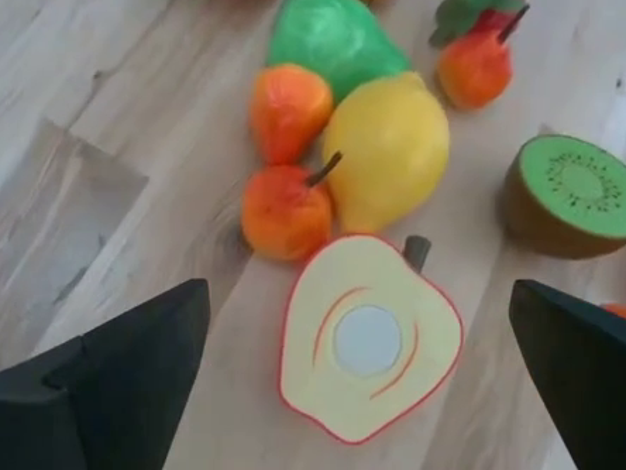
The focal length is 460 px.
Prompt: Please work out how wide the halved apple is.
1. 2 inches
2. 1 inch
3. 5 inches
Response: 1

